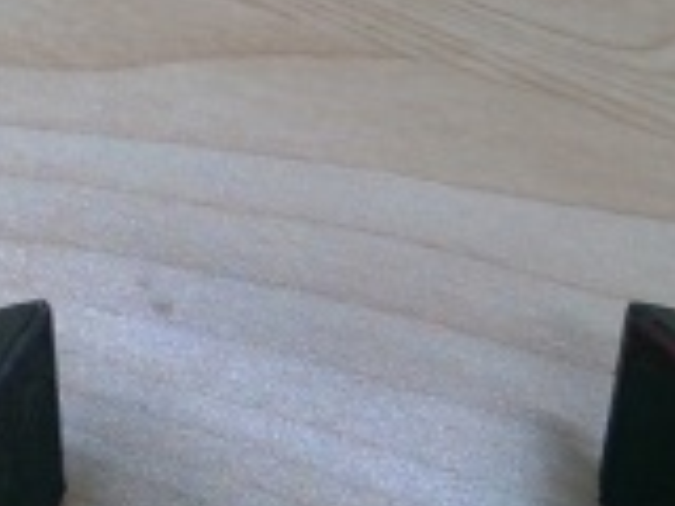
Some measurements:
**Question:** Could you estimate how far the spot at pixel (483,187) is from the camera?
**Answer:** Estimated at 0.132 metres.

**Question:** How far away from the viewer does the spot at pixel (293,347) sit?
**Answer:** 0.116 metres or so.

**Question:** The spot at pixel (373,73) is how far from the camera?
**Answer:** It's about 0.142 metres away.

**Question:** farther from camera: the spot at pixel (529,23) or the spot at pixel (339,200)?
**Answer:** The farther one is the spot at pixel (529,23).

